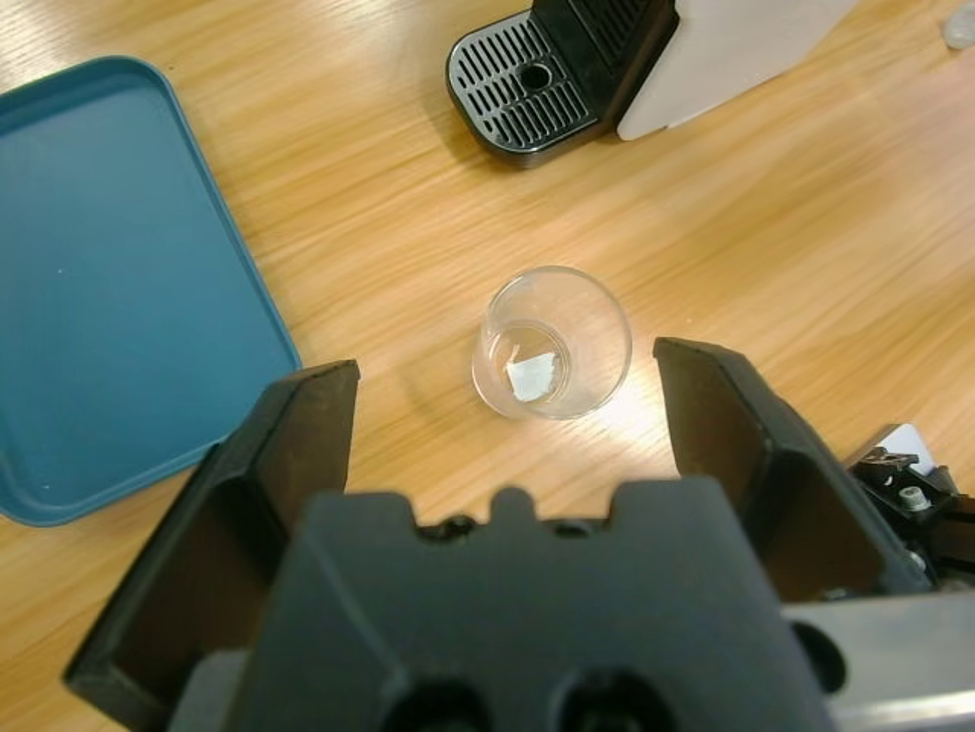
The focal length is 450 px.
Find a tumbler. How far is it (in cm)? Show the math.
Position in the image: (552, 343)
Edges: (478, 340), (633, 345)
Size in the image = sqrt((633 - 478)^2 + (345 - 340)^2) = 155 px
Physical size ≈ 10.1 cm
Distance from the camera = focal length * physical size / size in the image = 450 * 10.1 / 155 = 29.3 cm
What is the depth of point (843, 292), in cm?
33.3
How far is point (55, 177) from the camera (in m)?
0.25
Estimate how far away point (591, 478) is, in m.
0.29
